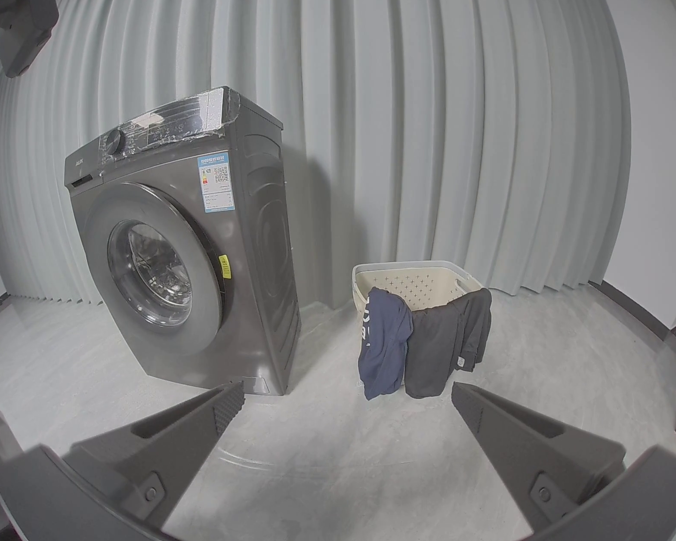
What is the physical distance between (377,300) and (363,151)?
0.673 metres

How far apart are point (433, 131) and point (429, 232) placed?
434mm

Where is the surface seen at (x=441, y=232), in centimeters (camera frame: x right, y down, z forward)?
(50.4, -18.7, 102.0)

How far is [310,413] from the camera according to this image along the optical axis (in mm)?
622

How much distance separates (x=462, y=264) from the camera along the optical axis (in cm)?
106.3

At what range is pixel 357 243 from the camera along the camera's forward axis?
42.08 inches

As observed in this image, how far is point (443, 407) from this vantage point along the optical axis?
603mm

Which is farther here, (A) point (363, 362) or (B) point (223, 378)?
(B) point (223, 378)

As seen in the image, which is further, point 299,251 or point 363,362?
point 299,251

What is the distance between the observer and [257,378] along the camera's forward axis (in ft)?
2.032

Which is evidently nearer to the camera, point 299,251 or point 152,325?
point 152,325

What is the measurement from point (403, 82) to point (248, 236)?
89.1 centimetres

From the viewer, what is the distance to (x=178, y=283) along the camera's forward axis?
57.8cm

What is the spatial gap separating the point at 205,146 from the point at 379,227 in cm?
75.3

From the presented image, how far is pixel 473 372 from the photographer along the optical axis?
2.333ft

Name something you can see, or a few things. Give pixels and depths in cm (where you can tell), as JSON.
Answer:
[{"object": "dark skirting", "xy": [652, 322]}, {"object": "basket", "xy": [420, 282], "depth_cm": 80.5}]

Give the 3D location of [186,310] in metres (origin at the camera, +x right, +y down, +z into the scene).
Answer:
(-0.403, 0.106, 0.522)

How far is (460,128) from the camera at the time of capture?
796 millimetres
